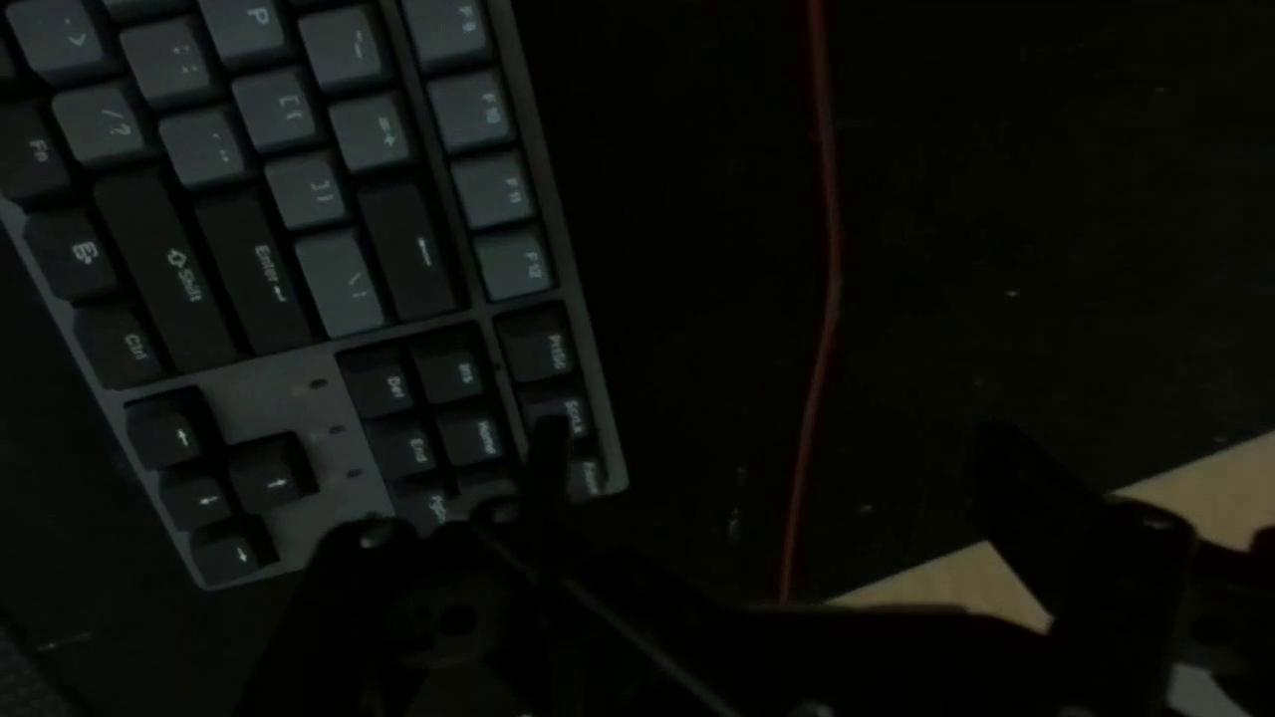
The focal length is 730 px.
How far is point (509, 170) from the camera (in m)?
0.166
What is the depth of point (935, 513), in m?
0.282
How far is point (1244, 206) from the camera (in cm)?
26.1
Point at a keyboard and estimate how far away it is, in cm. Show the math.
Pixel: (284, 189)
Opposite edges: (50, 310), (555, 188)
Size in the image = √((555 - 50)² + (310 - 188)²) = 520 px
True size ≈ 12.5 cm
Distance from the camera = focal length × true size / size in the image = 730 × 12.5 / 520 = 17.5 cm
